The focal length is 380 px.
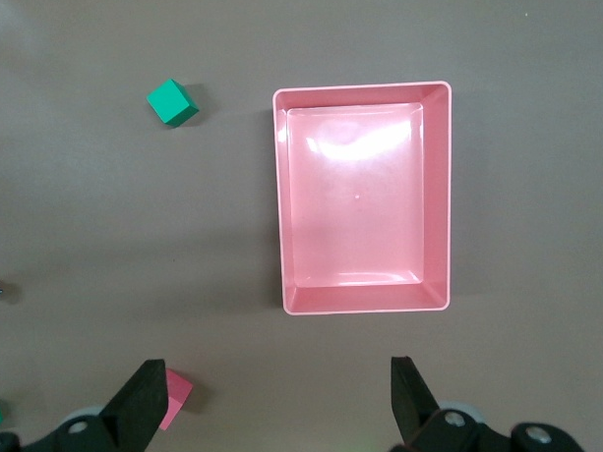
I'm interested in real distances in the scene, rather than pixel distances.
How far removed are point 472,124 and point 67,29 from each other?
26.34 inches

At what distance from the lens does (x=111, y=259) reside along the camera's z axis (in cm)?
66.5

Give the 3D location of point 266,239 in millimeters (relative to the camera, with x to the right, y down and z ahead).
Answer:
(-60, 22, 647)

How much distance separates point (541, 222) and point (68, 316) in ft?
2.750

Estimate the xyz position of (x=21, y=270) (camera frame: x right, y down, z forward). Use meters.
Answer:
(-0.499, 0.080, 0.675)

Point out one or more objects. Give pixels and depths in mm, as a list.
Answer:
- pink bin (435,198): 574 mm

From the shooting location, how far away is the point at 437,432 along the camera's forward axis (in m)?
0.098

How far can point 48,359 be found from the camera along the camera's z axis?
2.297 feet

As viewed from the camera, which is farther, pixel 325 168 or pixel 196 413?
pixel 196 413

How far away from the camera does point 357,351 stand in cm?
67.1

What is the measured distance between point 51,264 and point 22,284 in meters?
0.069

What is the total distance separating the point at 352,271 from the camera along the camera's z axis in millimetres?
649

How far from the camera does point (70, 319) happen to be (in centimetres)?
68.6

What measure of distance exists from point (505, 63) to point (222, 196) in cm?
49.7

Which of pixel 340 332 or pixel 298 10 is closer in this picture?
pixel 298 10

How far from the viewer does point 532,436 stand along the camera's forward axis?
0.308 ft

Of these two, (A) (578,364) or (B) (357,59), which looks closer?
(B) (357,59)

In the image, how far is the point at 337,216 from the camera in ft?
2.084
